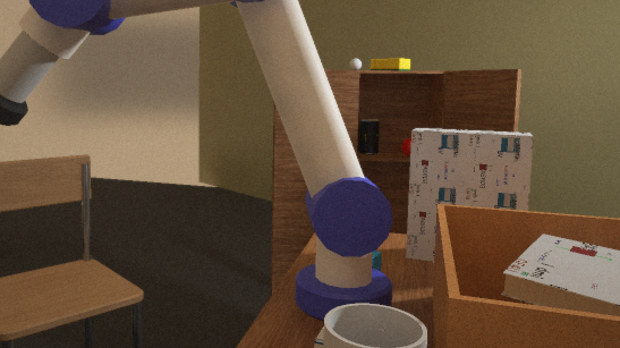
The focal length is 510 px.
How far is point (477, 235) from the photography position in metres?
0.650

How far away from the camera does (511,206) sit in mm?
763

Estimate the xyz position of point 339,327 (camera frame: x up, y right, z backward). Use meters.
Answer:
(-0.107, 0.019, -0.374)

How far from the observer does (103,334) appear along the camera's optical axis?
7.264 ft

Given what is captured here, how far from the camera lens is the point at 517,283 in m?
0.497

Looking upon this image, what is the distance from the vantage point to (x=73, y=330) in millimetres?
2233

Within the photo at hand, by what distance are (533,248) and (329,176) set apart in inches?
8.66

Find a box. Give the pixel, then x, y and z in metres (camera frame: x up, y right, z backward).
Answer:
(464, 177), at (-0.002, 0.221, -0.776)

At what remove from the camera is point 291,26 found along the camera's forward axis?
1.787ft

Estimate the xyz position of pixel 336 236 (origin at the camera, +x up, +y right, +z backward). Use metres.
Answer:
(-0.067, 0.026, -0.574)

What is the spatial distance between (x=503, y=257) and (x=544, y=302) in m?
0.164

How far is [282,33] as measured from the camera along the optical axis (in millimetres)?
543

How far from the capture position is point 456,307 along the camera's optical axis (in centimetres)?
37.1
